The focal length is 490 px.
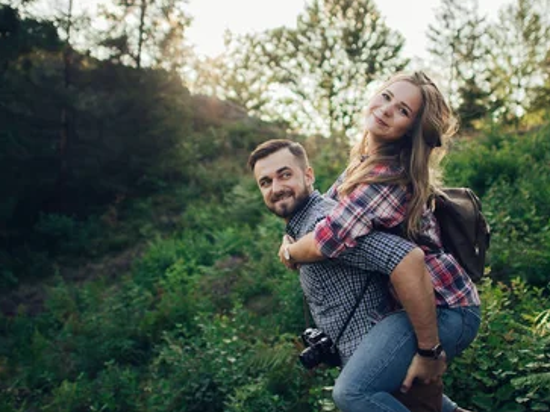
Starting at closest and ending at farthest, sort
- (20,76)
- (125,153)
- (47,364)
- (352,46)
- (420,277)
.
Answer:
(420,277), (47,364), (20,76), (125,153), (352,46)

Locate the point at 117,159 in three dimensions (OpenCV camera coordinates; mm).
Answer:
(-5539, -1644, 17507)

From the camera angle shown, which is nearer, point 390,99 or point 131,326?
point 390,99

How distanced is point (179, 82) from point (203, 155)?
3855mm

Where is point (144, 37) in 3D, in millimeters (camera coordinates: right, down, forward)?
(-5121, -6671, 19376)

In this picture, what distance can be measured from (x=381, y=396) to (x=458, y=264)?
2.73ft

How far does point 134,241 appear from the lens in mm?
15193

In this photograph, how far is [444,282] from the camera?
2.54 metres

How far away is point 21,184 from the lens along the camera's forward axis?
15.2 metres

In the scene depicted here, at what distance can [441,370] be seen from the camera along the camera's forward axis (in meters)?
2.47

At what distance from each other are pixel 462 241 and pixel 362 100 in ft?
92.0

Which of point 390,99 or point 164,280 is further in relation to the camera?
point 164,280

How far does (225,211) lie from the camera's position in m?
13.9

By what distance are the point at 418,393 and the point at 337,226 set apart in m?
0.99

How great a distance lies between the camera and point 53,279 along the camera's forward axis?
12.6m

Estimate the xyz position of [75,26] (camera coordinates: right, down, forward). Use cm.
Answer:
(-675, -609, 1670)

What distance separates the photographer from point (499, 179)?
7.63 metres

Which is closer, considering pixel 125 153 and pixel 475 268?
pixel 475 268

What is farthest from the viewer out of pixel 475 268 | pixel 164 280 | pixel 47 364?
pixel 164 280

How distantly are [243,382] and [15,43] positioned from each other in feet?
35.6

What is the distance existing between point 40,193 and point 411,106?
16088mm

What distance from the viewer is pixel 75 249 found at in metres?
14.7

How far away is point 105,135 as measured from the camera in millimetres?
17351
